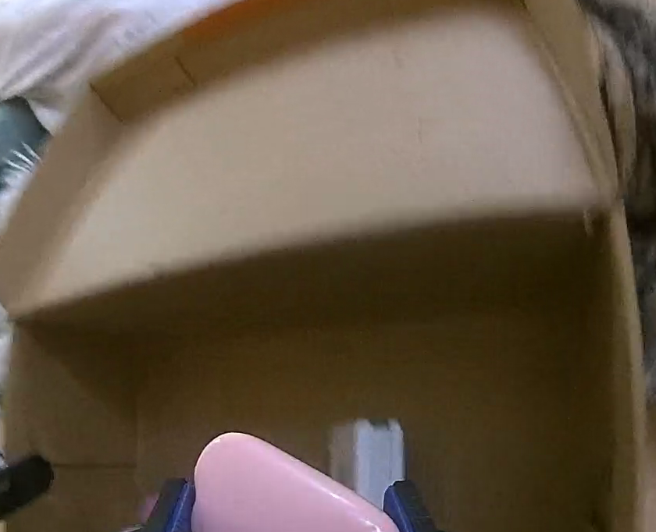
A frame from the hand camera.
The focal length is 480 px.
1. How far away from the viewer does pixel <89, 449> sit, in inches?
~9.9 inches
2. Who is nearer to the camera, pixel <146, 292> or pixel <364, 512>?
pixel <364, 512>
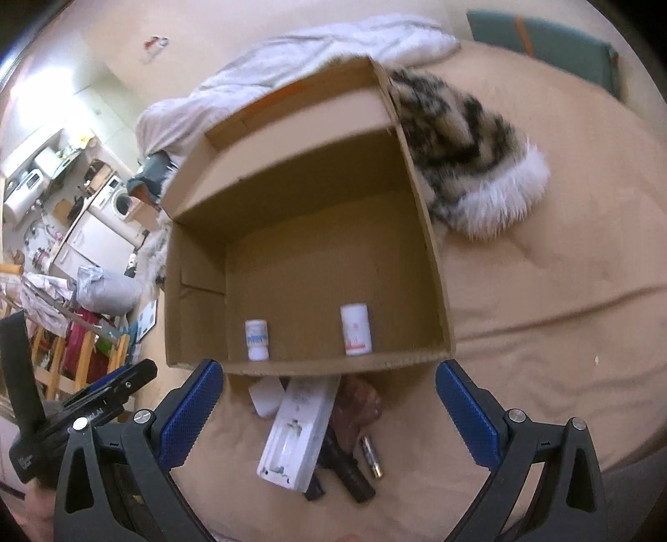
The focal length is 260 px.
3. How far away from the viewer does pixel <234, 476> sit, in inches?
~9.0 inches
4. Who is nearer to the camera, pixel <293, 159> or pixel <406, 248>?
pixel <293, 159>
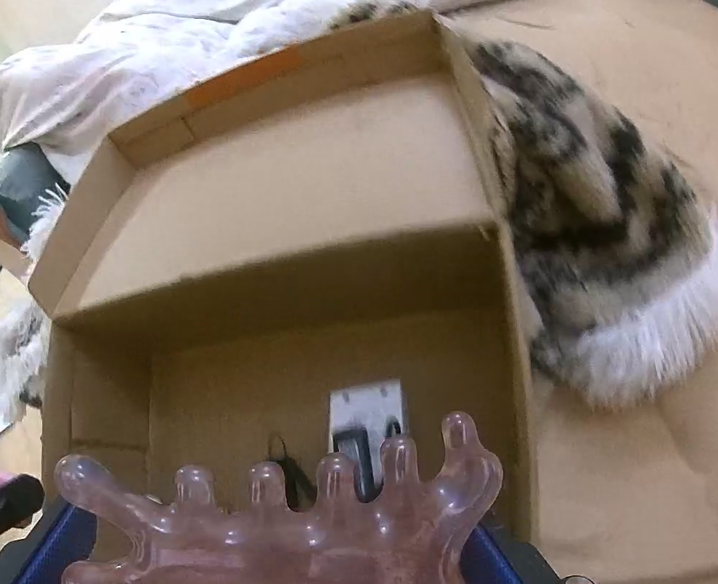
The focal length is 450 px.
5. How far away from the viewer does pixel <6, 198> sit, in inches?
~18.1 inches
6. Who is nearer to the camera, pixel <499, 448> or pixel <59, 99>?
pixel <499, 448>
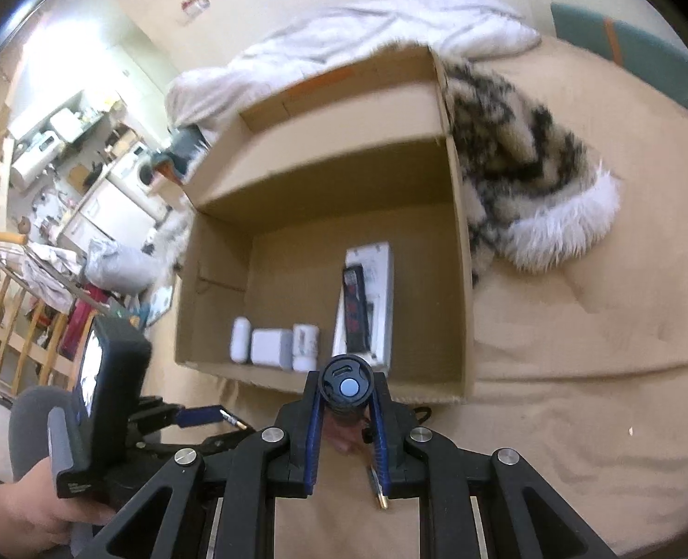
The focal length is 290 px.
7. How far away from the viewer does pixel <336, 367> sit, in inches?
~4.0 inches
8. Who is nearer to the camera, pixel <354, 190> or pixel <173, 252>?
pixel <354, 190>
